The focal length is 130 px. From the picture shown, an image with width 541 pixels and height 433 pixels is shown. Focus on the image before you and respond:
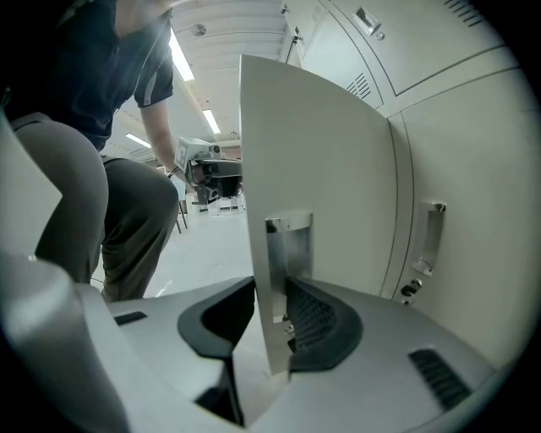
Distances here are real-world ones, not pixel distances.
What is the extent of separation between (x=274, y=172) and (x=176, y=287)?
2.264 ft

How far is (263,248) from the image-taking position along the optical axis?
95mm

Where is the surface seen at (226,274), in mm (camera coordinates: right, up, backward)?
(-216, -291, -581)

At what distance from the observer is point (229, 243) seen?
1037mm

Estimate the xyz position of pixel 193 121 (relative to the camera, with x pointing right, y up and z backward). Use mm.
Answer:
(-2137, 2622, -2776)

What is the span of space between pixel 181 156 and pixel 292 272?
0.309m

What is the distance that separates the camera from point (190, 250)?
2.943 ft

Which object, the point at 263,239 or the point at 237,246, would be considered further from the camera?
the point at 237,246

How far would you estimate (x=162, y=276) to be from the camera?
55.1 cm

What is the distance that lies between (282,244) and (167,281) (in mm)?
745

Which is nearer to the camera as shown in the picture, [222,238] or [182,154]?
[182,154]

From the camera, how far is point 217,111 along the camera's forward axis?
277.7 centimetres

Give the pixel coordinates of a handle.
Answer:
(430,238)

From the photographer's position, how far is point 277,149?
91mm

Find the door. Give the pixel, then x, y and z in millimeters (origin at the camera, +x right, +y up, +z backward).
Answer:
[321,161], at (42, 44, -97)

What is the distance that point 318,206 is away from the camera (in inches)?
3.95

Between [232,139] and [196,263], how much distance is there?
4.779 m

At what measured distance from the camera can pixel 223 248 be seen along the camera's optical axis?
92.2 cm

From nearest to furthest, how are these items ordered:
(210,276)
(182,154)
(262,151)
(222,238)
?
(262,151), (182,154), (210,276), (222,238)
